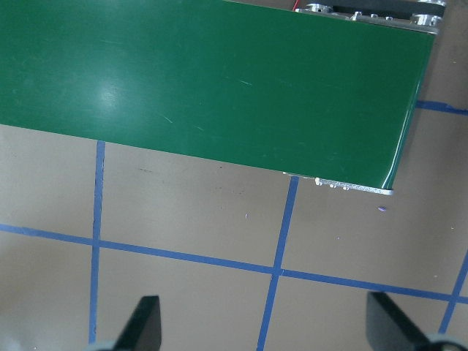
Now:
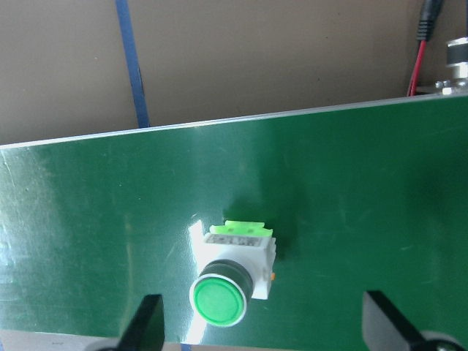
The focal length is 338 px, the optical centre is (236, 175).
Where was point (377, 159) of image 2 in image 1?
[252, 41]
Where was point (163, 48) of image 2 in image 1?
out of view
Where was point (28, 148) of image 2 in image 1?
out of view
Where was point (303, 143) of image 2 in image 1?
[213, 20]
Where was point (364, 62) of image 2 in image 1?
out of view
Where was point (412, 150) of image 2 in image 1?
[271, 40]
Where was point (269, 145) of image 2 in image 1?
[193, 16]
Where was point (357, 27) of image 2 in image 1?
out of view
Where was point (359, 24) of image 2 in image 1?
out of view
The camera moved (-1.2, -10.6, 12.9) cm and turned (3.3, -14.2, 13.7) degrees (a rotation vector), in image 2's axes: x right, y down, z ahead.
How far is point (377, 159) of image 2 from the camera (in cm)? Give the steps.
Same point in image 1: (252, 41)
Lens distortion: small
With the camera's turn undone = (252, 41) rotated by (-3.3, 14.2, -13.7) degrees = (306, 49)
Parallax in y = 49 − 159 = -110 px
Pixels from centre = 49 − 175 = -126 px
Depth = (focal length × move down − pixels from centre × move ahead) / parallax = (338 × (-10.6) − (-126) × 12.9) / (-110) = (-3582.8 − (-1625.4)) / (-110) = -1957.4 / (-110) = 17.8 cm
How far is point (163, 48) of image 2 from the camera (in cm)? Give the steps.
Same point in image 1: out of view, so can't triangulate
Depth ≈ 27.9 cm
